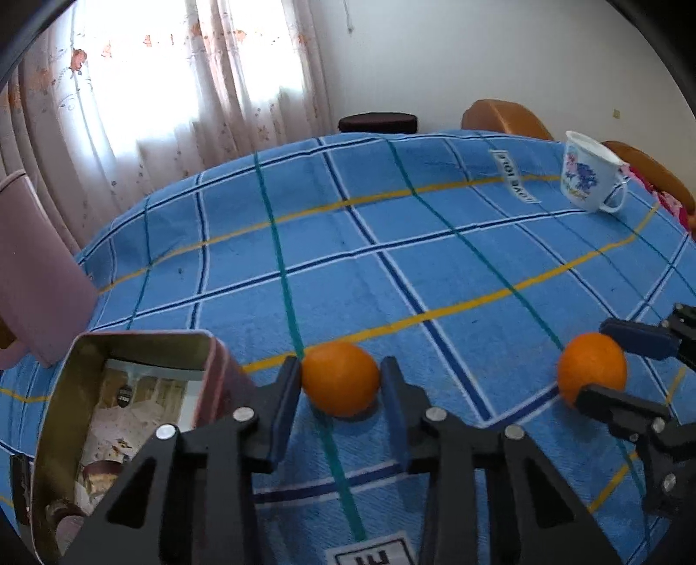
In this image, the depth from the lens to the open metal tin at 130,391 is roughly 14 centimeters.
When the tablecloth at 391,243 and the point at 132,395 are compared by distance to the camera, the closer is the point at 132,395.
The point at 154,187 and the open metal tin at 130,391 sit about 103 centimeters from each other.
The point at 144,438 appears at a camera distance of 12 centimeters.
